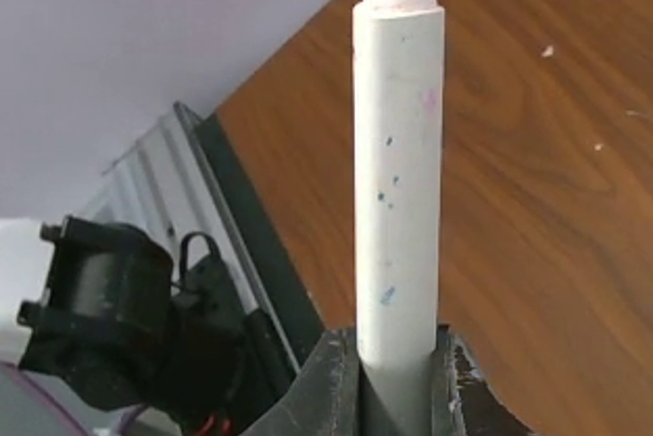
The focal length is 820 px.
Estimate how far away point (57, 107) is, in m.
0.680
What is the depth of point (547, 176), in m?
0.472
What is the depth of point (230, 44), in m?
0.707
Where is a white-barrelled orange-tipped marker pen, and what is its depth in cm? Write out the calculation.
Pixel: (397, 155)
Edges: (355, 194), (439, 194)
Apparent size = 439 - 355 = 84 px
Actual size ≈ 1.2 cm
Depth = focal length * actual size / apparent size = 820 * 1.2 / 84 = 11.7 cm
